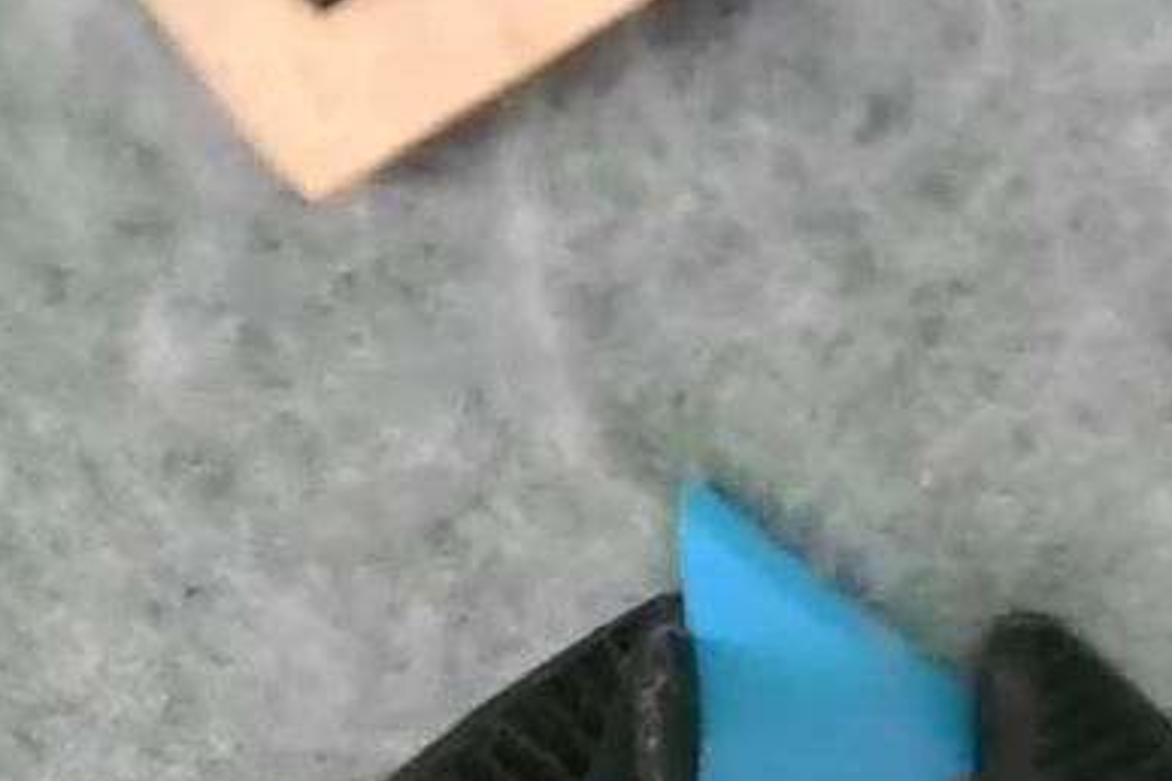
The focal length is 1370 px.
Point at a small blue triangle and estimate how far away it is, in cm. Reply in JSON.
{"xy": [831, 728], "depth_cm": 12.3}
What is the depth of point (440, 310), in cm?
10.9
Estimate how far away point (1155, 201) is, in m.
0.099
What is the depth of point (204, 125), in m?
0.105
